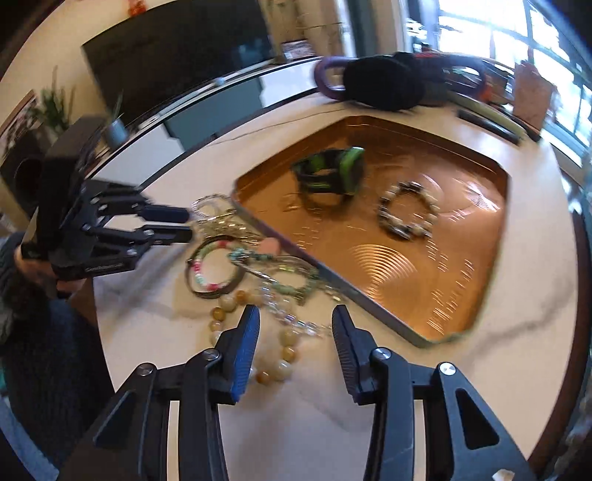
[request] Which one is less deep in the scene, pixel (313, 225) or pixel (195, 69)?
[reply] pixel (313, 225)
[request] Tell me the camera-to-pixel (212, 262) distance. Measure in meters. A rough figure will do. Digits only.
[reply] 0.19
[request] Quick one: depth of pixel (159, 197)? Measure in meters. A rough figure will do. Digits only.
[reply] 0.30
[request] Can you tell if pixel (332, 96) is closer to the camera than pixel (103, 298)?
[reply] No.
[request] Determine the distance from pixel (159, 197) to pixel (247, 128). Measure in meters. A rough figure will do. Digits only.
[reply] 0.21
